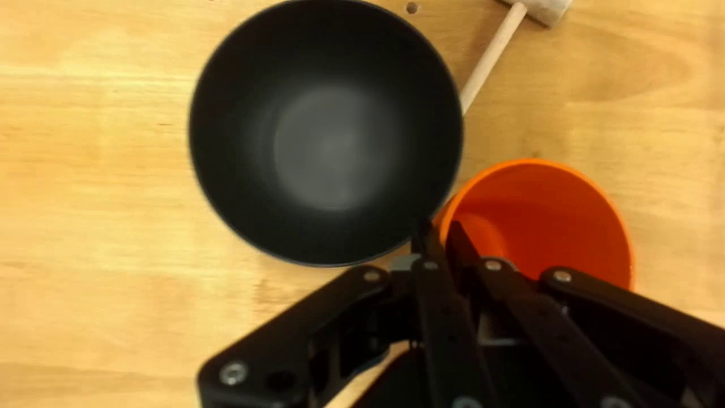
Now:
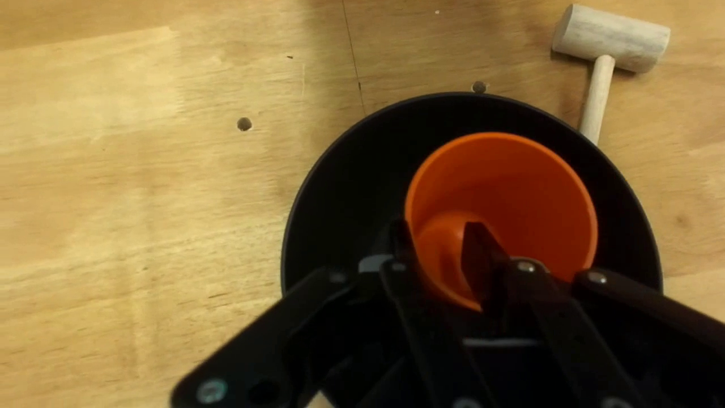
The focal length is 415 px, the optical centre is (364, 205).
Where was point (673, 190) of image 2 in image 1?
[539, 131]
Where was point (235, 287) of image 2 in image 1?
[178, 121]
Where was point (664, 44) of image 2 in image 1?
[567, 3]
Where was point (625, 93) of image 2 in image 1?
[533, 41]
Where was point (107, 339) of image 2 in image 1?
[80, 136]
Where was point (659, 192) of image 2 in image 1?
[526, 130]
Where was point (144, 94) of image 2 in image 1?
out of view
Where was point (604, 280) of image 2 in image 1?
on the gripper
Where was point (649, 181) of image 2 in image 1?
[522, 119]
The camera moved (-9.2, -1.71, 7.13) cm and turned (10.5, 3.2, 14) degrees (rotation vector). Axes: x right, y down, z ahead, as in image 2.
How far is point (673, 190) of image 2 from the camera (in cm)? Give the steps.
In image 1: (539, 131)
Lens distortion: small
With the camera's turn undone = (539, 131) rotated by (-10.5, -3.2, -14) degrees = (496, 172)
Parallax in x = 496 - 673 = -177 px
Pixels from centre = 496 - 364 = 132 px
Depth = (focal length × move right - pixels from centre × move ahead) / parallax = (415 × (-9.2) - 132 × 7.13) / (-177) = (-3818 - 941.16) / (-177) = -4759.16 / (-177) = 26.9 cm
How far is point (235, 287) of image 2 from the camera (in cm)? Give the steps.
In image 1: (178, 121)
Lens distortion: small
With the camera's turn undone = (178, 121) rotated by (-10.5, -3.2, -14) degrees = (146, 247)
Parallax in x = 146 - 235 = -89 px
Pixels from centre = 146 - 364 = -218 px
Depth = (focal length × move right - pixels from centre × move ahead) / parallax = (415 × (-9.2) - (-218) × 7.13) / (-89) = (-3818 - (-1554.34)) / (-89) = -2263.66 / (-89) = 25.4 cm
